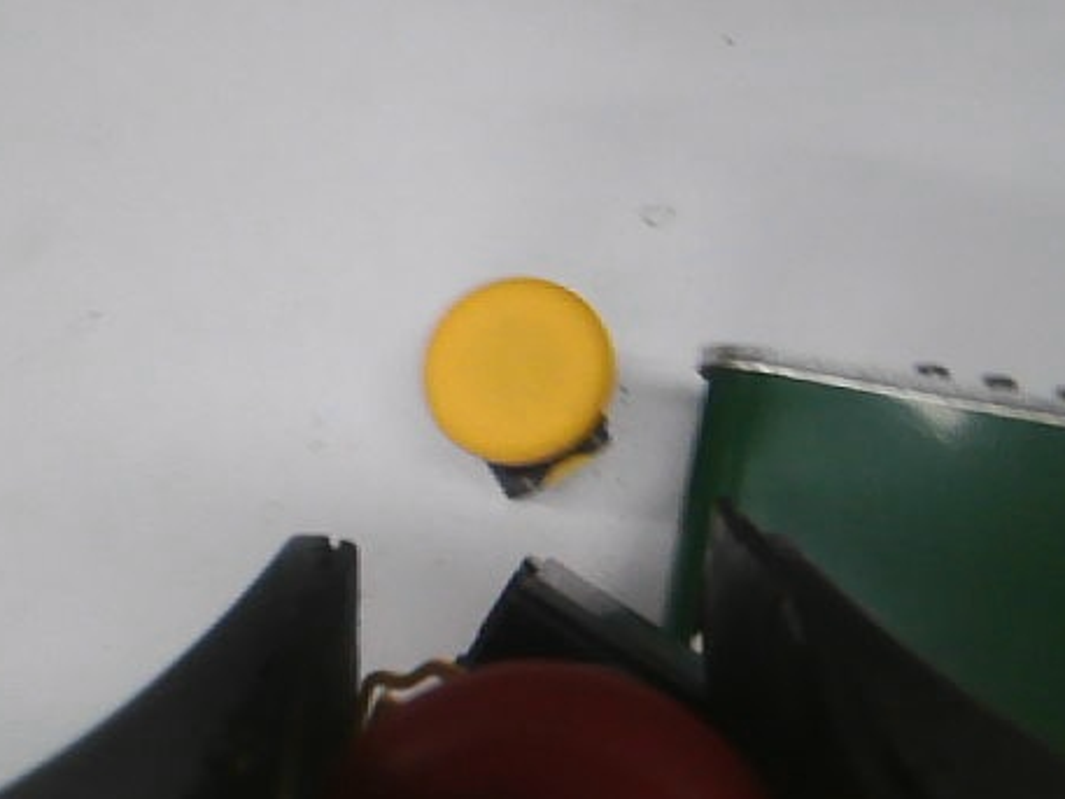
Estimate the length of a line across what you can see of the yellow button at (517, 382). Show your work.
Actual size: about 3.8 cm
Edge pixels: (442, 429), (607, 328)
Size in the image = sqrt((607 - 442)^2 + (429 - 328)^2) = 193 px
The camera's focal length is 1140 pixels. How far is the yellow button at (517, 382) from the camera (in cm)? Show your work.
Distance = focal length * actual size / size in the image = 1140 * 3.8 / 193 = 22.4 cm
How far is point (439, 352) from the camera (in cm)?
22.4
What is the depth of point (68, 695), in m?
0.283
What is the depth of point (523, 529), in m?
0.289
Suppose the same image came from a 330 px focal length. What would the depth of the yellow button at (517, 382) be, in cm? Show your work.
Distance = focal length * actual size / size in the image = 330 * 3.8 / 193 = 6.5 cm
